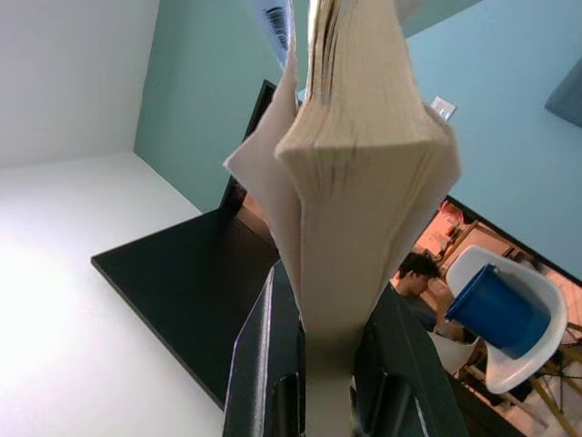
**quick q: the page block located at column 365, row 164 under 3.1 in from the cam?
[A] No
[B] Yes**
B

**what's the real distance the page block located at column 365, row 164 to point column 316, row 238
(Unit: inches)**
0.6 in

**If I'm looking through this camera, how far away is point column 265, row 358?
[A] 2.5 in
[B] 3.7 in**
A

**Can you tell how far point column 268, row 281 is from the camera?
[A] 1.5 in
[B] 0.3 in
[C] 3.2 in
[D] 0.7 in**
C

**Give me the range from the camera to point column 336, row 42.
[A] 4.0 in
[B] 1.5 in
[C] 2.5 in**
C

**I'm wondering how far point column 268, row 281 is from point column 427, row 338.
[A] 1.3 in
[B] 0.8 in**
A

